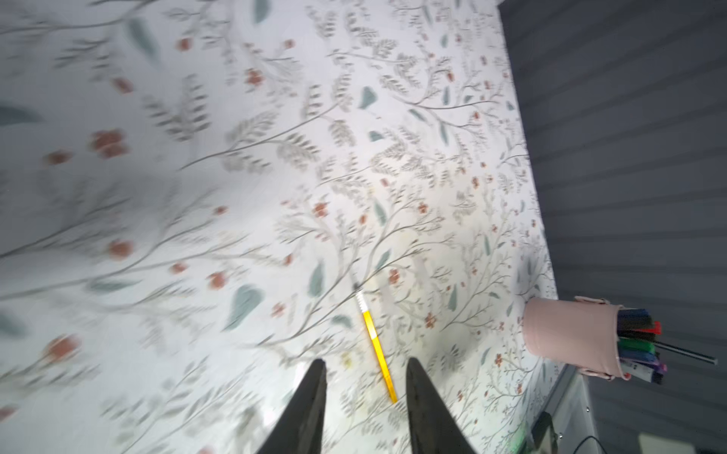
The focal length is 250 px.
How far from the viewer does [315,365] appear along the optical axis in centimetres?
9.1

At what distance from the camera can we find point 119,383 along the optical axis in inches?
5.78

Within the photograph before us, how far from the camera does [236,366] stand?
0.181 metres

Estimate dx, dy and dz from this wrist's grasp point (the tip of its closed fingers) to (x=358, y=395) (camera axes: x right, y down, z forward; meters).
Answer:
(-0.004, 0.095, 0.140)

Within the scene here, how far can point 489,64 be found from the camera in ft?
1.466

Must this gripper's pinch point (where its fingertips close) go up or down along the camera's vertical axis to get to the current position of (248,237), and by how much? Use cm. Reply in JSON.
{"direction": "up", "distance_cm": 4.3}

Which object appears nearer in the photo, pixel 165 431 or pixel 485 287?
pixel 165 431

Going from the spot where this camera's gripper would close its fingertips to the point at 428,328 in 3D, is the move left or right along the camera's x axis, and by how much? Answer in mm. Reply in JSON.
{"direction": "right", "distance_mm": 77}

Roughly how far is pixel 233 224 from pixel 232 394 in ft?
0.368

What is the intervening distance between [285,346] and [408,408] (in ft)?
0.459

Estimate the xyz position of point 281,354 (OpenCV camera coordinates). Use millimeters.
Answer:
(-64, 93, 200)

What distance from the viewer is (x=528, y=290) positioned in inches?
17.69

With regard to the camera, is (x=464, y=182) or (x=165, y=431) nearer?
(x=165, y=431)

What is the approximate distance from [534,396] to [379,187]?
1.439 feet

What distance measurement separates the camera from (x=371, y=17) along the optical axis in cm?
29.1

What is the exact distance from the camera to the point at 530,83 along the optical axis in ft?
1.725

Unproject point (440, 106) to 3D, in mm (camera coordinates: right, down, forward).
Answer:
(109, -157, 353)

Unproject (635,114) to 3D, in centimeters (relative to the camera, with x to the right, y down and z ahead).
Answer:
(45.5, -17.6, 42.4)

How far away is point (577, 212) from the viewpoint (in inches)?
20.26

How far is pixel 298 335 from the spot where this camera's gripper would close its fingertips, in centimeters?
12.9

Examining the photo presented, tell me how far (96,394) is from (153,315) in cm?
4.3

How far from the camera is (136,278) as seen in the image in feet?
0.509

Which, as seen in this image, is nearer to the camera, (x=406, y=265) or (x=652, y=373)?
(x=406, y=265)

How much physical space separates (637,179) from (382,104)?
0.480 meters

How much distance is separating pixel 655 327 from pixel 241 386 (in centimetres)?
48.2

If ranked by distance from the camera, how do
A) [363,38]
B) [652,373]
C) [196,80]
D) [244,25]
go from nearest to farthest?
[196,80] → [244,25] → [363,38] → [652,373]

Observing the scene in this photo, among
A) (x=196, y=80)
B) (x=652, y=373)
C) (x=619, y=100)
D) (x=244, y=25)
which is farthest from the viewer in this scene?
(x=619, y=100)
